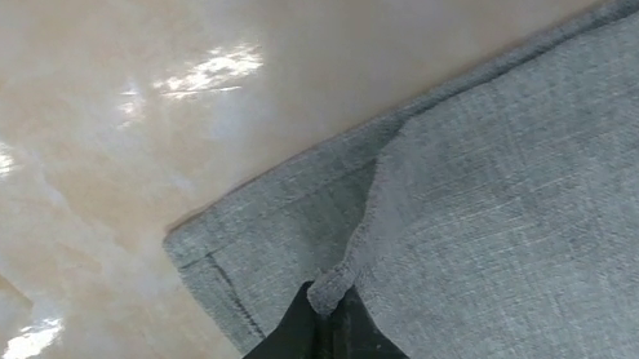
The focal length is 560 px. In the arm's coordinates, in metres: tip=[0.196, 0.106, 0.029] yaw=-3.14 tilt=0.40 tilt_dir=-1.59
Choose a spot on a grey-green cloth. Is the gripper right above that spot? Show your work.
Grey-green cloth: at (586, 224)
Where the gripper would land: (327, 262)
Error right in the picture ~ 0.073 m
Error up in the picture ~ 0.014 m
Picture right, in the arm's axes = (cos(yaw), sin(yaw)) = (cos(-3.14), sin(-3.14)) = (-1.000, -0.002)
Picture up, in the arm's axes = (-sin(yaw), cos(yaw)) = (0.002, -1.000)
Move = error right * picture right + error up * picture up = 0.073 * (-1.000, -0.002) + 0.014 * (0.002, -1.000) = (-0.073, -0.014) m
New position = tip + move = (0.196, 0.106) + (-0.073, -0.014) = (0.123, 0.092) m
Distance to move = sqrt((-0.073)**2 + (-0.014)**2) = 0.074 m
Lined up (within 0.02 m)? 0.074 >= 0.02, so no
